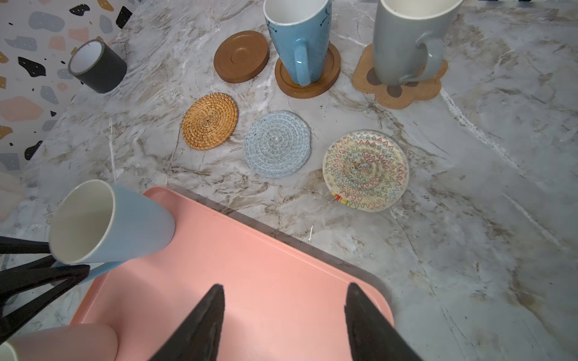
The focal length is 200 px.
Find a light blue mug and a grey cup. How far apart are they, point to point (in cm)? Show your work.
Light blue mug: pixel (298, 43), depth: about 23.9 cm
Grey cup: pixel (412, 24), depth: about 20.1 cm
Difference across the image: about 11.1 cm
Depth difference = 23.9 - 20.1 = 3.8 cm
Total distance = sqrt(difference across the image^2 + depth difference^2) = sqrt(11.1^2 + 3.8^2) = 11.7 cm
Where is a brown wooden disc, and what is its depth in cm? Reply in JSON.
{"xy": [241, 55], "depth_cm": 38.3}
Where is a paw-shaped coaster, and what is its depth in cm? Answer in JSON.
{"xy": [396, 97], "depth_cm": 28.7}
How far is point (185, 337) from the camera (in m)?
0.064
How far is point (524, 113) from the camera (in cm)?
25.0
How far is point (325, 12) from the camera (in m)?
0.231
